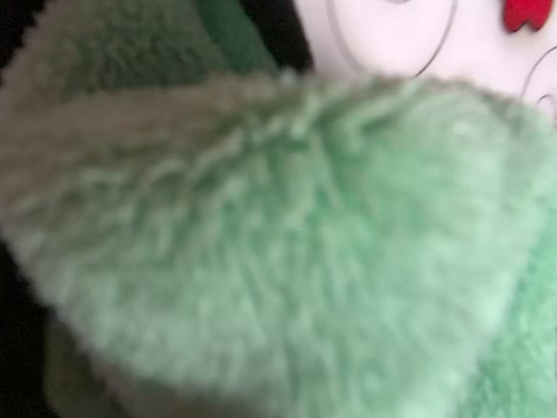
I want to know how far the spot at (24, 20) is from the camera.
2.3 in
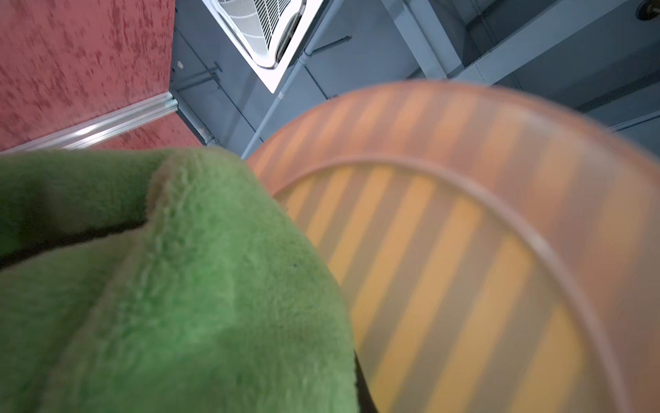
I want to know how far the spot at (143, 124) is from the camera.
24.0 in
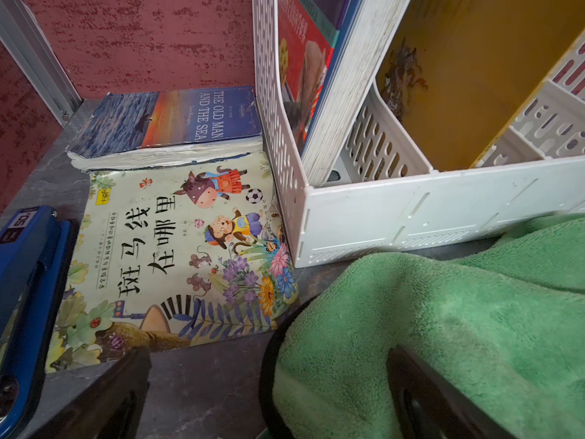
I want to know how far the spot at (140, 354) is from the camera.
3.1 in
